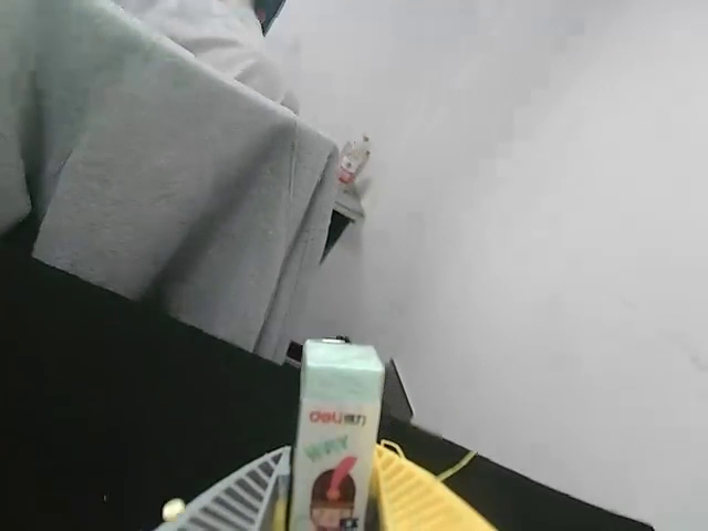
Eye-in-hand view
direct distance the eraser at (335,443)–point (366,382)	18 mm.
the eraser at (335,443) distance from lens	135 mm.
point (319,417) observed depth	135 mm.
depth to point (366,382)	135 mm.
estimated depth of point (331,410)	135 mm.
